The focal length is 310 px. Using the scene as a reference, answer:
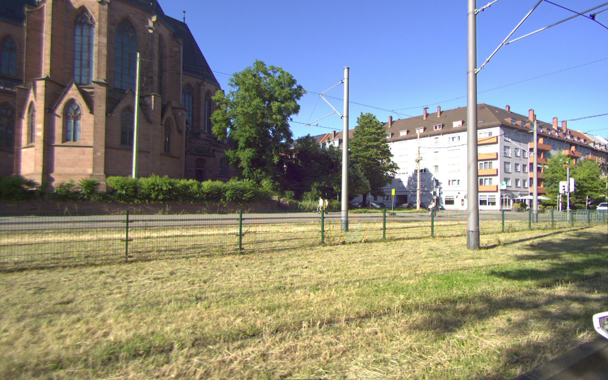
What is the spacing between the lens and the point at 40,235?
10787 millimetres

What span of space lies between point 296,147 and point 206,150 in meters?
15.0

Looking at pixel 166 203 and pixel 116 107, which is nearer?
pixel 166 203

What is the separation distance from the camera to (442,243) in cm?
1007

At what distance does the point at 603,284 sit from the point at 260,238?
901cm

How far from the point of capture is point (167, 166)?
3486cm

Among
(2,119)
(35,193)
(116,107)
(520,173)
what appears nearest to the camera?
(35,193)

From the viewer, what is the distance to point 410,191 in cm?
6961

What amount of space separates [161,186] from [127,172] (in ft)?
23.7

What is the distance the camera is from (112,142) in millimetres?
29950

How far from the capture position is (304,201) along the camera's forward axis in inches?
1466

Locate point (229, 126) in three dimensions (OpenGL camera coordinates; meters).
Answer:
(-9.36, 7.77, -38.13)

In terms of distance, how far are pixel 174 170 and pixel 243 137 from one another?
8.99 meters

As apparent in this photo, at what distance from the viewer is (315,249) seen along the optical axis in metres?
8.65

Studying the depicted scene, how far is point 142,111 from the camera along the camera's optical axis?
31755 mm

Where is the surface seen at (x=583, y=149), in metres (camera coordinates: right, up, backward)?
(70.41, 10.44, -79.23)

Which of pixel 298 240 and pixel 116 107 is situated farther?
pixel 116 107

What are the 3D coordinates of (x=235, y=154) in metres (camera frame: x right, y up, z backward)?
(-8.46, 4.34, -37.01)

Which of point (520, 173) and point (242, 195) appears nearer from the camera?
point (242, 195)

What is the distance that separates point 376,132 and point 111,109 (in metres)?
39.9

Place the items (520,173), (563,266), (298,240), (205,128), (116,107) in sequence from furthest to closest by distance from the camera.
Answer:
(520,173)
(205,128)
(116,107)
(298,240)
(563,266)

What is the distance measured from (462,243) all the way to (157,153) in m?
30.8

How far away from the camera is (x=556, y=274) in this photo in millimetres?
6256
